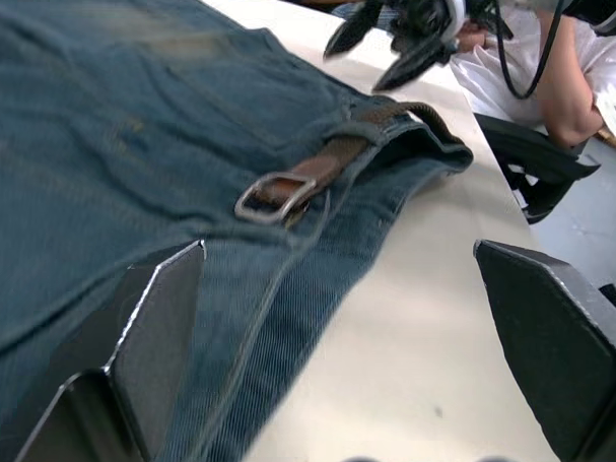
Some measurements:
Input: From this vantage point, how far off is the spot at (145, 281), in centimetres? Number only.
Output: 7.2
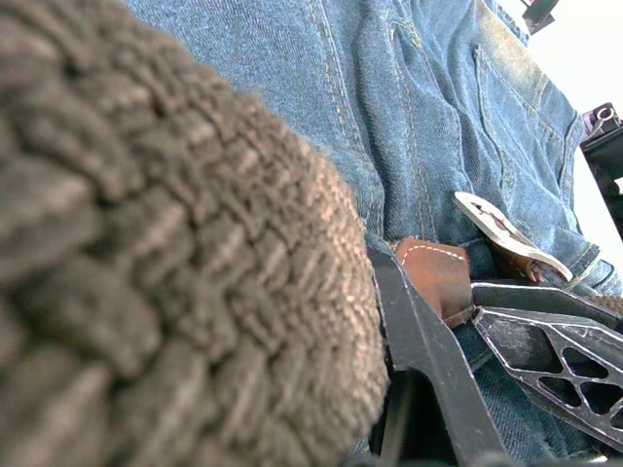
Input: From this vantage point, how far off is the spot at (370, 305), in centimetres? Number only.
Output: 6.4
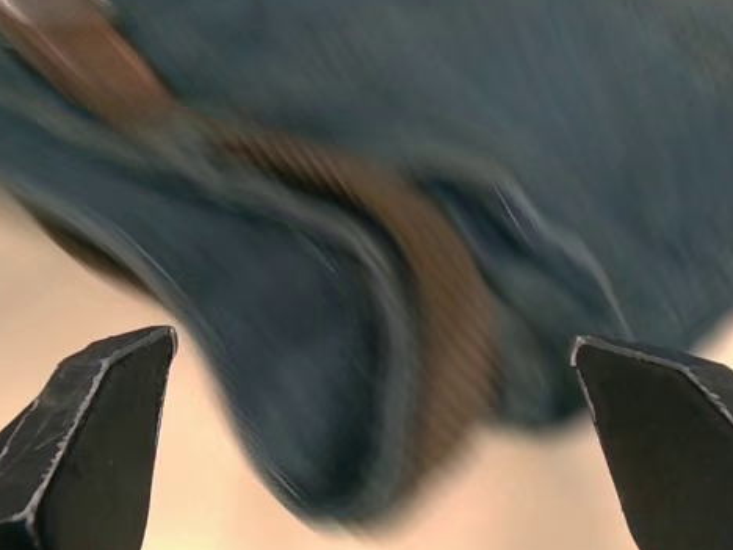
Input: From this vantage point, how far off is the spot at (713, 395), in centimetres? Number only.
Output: 7.3
